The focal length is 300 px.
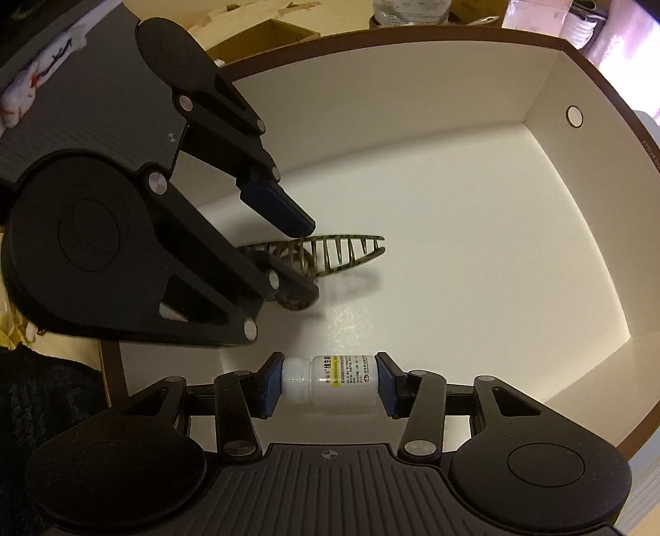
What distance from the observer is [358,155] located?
211mm

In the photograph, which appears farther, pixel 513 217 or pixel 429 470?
pixel 513 217

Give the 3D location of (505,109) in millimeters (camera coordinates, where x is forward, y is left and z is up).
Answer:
(189, -145, 139)

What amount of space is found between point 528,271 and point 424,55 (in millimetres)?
153

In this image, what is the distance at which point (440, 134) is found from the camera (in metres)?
0.207

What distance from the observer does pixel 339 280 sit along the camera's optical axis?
18.7cm

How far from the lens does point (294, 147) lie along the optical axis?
0.199 m

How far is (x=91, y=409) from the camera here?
15.8 cm

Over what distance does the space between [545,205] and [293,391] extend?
0.213 meters

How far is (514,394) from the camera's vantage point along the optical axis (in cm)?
7.4

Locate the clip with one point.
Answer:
[342,251]

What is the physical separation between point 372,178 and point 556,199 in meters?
0.146

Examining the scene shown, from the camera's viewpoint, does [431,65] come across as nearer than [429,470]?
No

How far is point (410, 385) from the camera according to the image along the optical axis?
0.094 m

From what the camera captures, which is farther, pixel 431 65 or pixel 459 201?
pixel 459 201

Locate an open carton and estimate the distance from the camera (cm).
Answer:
[272, 32], 58.5 cm

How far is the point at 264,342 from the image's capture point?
7.20 inches

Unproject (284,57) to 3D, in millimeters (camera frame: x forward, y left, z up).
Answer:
(132, 23, 120)

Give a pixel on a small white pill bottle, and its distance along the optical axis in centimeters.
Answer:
(330, 379), 11.5 centimeters
